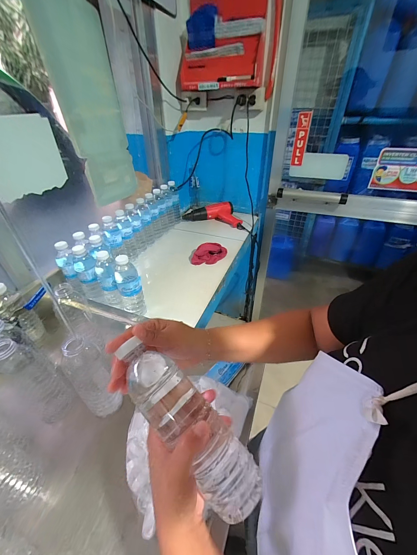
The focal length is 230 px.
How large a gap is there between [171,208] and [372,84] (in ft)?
5.64

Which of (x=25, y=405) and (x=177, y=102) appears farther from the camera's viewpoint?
(x=177, y=102)

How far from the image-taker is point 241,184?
4.200ft

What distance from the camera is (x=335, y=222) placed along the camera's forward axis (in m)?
1.93

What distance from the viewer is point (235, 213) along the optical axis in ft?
4.18

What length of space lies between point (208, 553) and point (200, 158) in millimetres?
1289

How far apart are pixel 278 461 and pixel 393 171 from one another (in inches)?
43.96

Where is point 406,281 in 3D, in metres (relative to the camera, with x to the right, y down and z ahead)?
(0.200, 0.004, 0.236)

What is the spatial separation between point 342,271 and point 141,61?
6.906 ft

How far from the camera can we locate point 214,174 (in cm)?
125.1

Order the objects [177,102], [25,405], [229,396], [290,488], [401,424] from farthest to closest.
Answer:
[177,102]
[25,405]
[229,396]
[290,488]
[401,424]

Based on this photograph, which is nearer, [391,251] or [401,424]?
[401,424]

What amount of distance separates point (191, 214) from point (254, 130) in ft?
1.53

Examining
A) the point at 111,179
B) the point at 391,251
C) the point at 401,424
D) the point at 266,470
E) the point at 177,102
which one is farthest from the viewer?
the point at 391,251

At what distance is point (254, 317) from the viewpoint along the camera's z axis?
1.88m

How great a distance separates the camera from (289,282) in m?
2.14

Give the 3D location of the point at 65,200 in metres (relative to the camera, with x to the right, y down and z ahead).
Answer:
(-0.423, -0.228, 0.690)

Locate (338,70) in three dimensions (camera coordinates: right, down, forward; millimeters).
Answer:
(763, -1218, 1375)

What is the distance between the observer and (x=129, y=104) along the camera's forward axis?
0.95 metres

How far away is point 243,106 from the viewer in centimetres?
96.2

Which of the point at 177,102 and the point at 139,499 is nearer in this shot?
the point at 139,499

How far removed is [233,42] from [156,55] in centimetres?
33.8

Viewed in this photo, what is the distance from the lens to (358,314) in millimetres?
292
